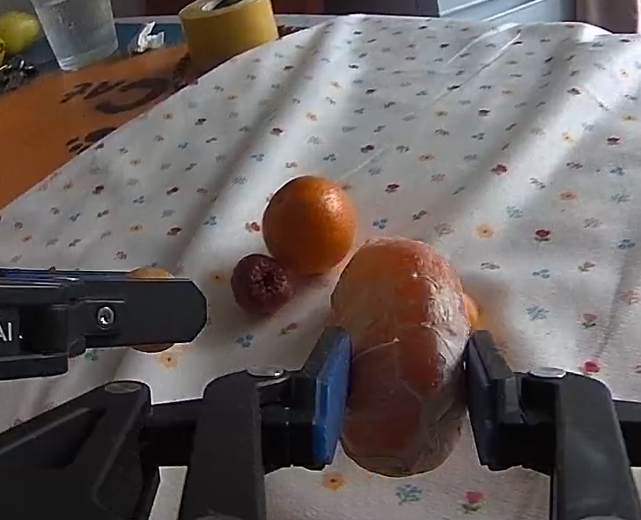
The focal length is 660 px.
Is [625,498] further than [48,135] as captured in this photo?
No

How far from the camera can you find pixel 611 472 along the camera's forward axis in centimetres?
6.7

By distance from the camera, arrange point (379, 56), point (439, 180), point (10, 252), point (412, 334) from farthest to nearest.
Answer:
point (379, 56)
point (10, 252)
point (439, 180)
point (412, 334)

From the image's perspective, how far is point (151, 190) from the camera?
38.4 centimetres

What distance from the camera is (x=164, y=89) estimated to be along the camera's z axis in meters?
0.527

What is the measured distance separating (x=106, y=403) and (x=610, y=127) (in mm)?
319

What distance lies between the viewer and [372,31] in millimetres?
525

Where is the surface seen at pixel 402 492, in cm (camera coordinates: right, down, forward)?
(2.4, 7.3, 19.6)

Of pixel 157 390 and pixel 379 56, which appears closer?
pixel 157 390

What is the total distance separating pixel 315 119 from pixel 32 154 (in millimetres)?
243

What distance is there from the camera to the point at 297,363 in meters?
0.250

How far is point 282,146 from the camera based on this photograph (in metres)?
0.368

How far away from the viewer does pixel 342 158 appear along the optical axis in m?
0.363

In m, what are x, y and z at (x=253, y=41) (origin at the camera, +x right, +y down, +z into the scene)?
(-0.058, -0.177, 0.518)

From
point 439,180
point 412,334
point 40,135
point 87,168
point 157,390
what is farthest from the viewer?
point 40,135

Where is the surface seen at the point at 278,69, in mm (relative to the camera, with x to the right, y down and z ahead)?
(-33, -141, 477)

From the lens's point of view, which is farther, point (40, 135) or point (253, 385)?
point (40, 135)

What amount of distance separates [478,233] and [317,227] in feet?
0.233

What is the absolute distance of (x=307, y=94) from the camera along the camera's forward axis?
1.365 feet

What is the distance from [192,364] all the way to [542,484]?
0.141 m

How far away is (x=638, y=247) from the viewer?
0.252m

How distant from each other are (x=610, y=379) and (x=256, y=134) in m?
0.251
